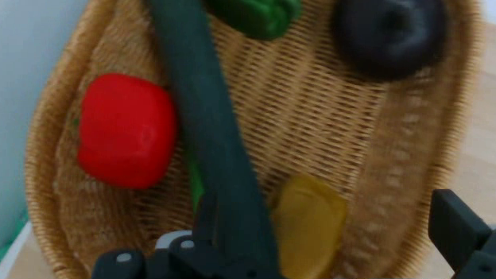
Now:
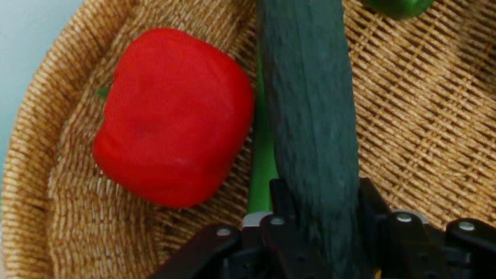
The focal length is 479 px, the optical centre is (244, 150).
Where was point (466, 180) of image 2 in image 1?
[334, 135]
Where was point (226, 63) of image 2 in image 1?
[154, 86]
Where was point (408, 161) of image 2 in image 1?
[294, 130]
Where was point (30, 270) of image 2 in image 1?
[52, 235]
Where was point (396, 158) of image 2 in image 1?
[285, 130]
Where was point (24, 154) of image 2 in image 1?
[35, 165]
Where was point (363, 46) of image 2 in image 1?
[250, 61]
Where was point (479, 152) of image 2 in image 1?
[339, 115]
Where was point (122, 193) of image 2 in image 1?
[104, 189]
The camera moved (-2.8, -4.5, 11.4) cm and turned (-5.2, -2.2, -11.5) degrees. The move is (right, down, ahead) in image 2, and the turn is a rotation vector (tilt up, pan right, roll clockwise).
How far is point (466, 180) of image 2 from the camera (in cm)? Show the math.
Match in image 1: (334, 135)
Lens distortion: small
With the camera's turn undone = (334, 135) rotated by (5.2, 2.2, 11.5) degrees = (359, 112)
Disparity in x = 359 - 466 = -107 px
Pixels from centre = 359 - 244 = 115 px
Depth = (focal length × move right - pixels from centre × move ahead) / disparity = (479 × (-2.8) - 115 × 11.4) / (-107) = (-1341.2 - 1311) / (-107) = -2652.2 / (-107) = 24.8 cm
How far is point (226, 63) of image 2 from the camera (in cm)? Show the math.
Match in image 1: (154, 86)
Lens distortion: small
With the camera's turn undone = (154, 86) rotated by (5.2, 2.2, 11.5) degrees = (190, 27)
Disparity in x = 190 - 226 = -36 px
Pixels from centre = 190 - 244 = -54 px
Depth = (focal length × move right - pixels from centre × move ahead) / disparity = (479 × (-2.8) - (-54) × 11.4) / (-36) = (-1341.2 - (-615.6)) / (-36) = -725.6 / (-36) = 20.2 cm
